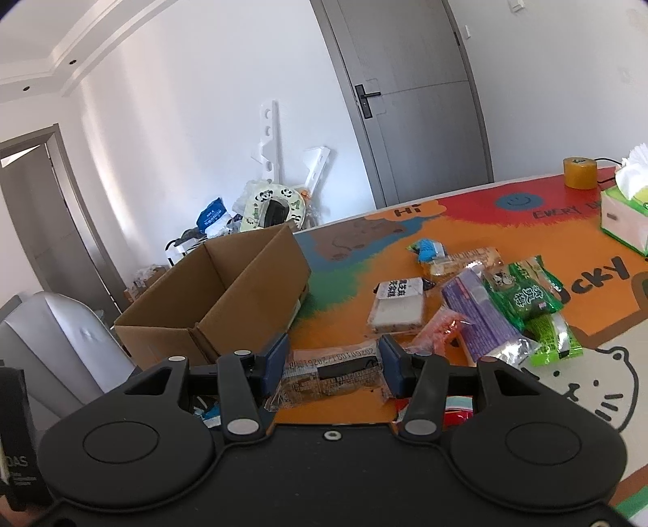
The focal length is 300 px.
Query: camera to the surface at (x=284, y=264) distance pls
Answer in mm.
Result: 350 mm
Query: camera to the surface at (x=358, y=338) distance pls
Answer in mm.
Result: 310 mm
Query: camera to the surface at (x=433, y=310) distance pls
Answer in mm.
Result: 300 mm
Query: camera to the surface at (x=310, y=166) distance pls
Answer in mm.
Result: 1867 mm
